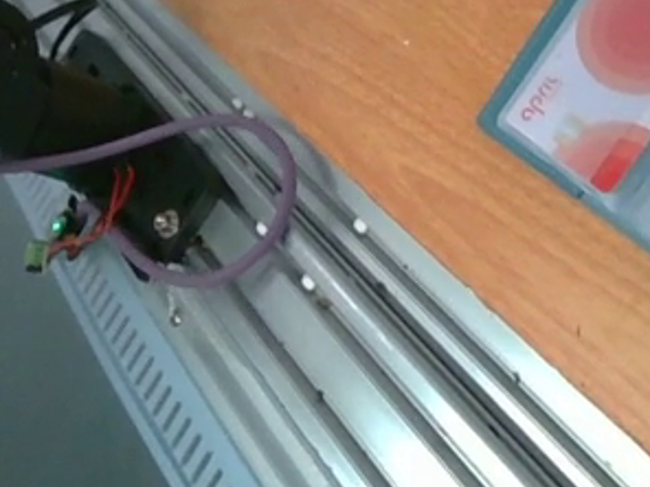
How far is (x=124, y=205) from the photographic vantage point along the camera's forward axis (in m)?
0.479

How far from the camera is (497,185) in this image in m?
0.341

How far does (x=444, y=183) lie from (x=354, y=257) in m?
0.057

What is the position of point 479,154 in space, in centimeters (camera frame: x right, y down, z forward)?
(6.4, -3.6, 34.9)

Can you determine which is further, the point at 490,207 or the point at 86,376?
the point at 86,376

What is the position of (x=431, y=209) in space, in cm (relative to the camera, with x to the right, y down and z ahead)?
(4.5, -1.5, 36.1)

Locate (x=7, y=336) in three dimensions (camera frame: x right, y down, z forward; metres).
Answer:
(-0.195, 0.056, 0.556)

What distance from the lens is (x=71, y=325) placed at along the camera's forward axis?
512 mm

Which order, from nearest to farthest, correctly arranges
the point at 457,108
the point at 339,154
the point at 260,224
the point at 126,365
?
1. the point at 457,108
2. the point at 339,154
3. the point at 260,224
4. the point at 126,365

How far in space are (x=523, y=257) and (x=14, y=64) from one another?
25.9 cm

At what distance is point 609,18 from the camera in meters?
0.305

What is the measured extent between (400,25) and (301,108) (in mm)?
67

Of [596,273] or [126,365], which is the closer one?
[596,273]

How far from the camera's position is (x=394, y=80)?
0.389 m

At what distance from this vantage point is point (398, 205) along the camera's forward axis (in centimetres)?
37.3

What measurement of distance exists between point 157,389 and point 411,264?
0.523 ft

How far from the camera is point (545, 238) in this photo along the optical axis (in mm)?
322

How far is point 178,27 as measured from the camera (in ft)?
1.684

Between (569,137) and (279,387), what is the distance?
0.173m

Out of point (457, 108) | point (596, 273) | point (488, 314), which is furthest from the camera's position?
point (457, 108)

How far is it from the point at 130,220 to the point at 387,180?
16.6cm

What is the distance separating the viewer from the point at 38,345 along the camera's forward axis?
531mm

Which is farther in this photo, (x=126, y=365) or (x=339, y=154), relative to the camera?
(x=126, y=365)
